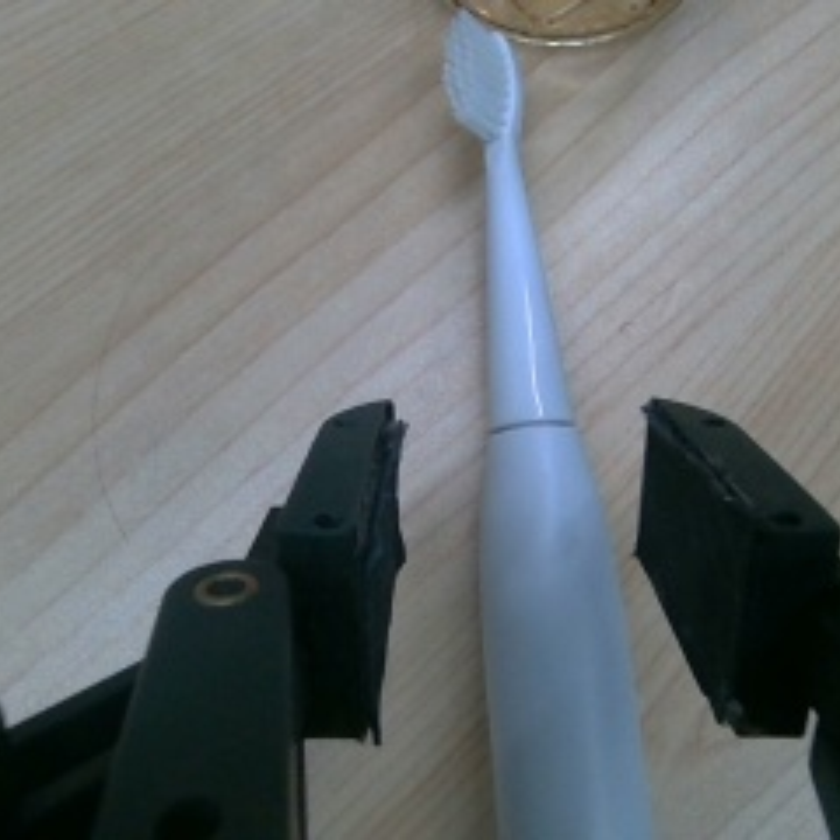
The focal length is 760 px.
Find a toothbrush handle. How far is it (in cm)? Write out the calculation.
Location: (561, 694)
Endpoints: (485, 641), (625, 628)
Size in pixels = sqrt((625 - 485)**2 + (641 - 628)**2) = 141 px
True size ~ 2.3 cm
Distance = focal length * true size / size in pixels = 760 * 2.3 / 141 = 12.4 cm
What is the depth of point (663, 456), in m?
0.095
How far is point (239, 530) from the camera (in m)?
0.145
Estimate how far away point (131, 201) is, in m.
0.157
